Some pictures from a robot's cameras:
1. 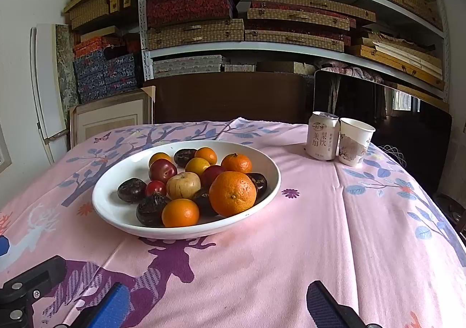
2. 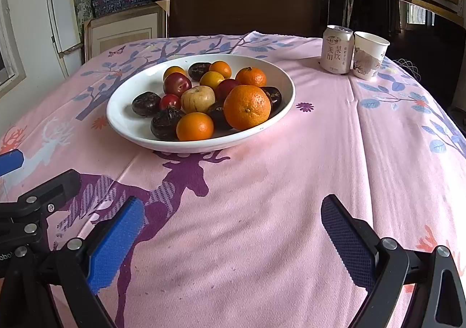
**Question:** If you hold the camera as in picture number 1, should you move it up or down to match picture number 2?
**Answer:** down

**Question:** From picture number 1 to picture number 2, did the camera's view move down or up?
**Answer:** down

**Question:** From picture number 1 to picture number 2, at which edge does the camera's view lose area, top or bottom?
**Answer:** top

